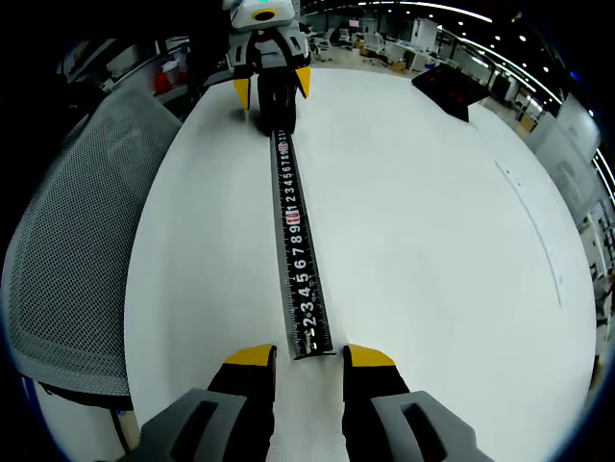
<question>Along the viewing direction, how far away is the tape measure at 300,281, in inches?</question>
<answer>Approximately 5.6 inches.</answer>
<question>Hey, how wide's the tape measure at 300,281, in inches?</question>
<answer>The tape measure at 300,281: about 1.1 inches.</answer>
